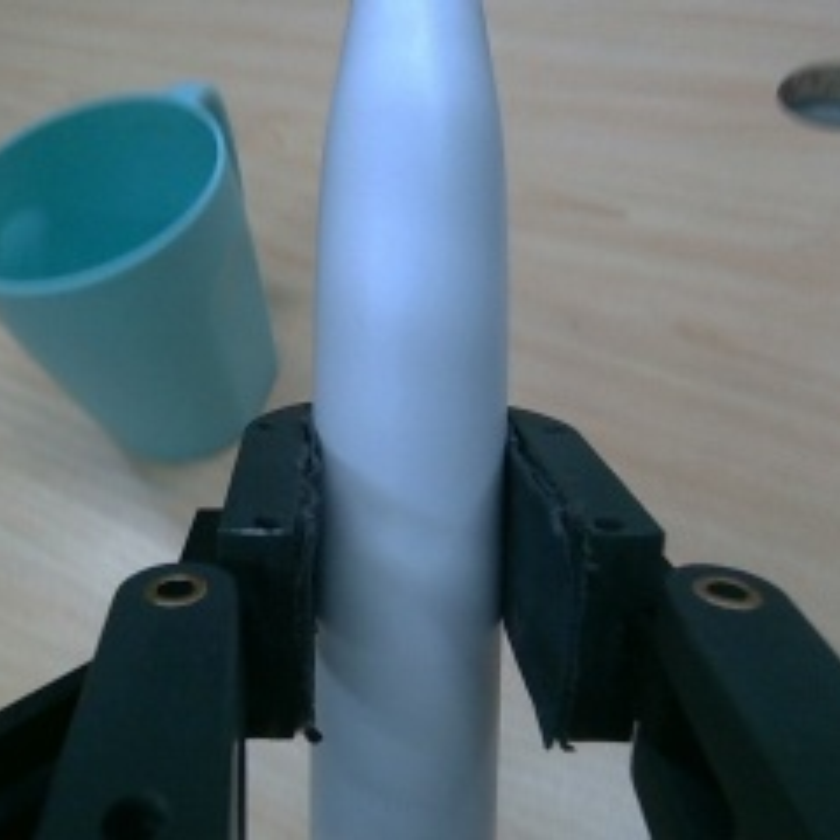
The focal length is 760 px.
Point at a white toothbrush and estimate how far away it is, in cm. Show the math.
Location: (407, 351)
Edge pixels: (315, 419), (501, 420)
Apparent span = √((501 − 315)² + (420 − 419)²) = 186 px
True span ≈ 2.3 cm
Distance = focal length × true span ÷ apparent span = 760 × 2.3 ÷ 186 = 9.4 cm
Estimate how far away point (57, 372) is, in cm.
24.6
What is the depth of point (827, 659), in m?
0.06
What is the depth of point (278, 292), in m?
0.33
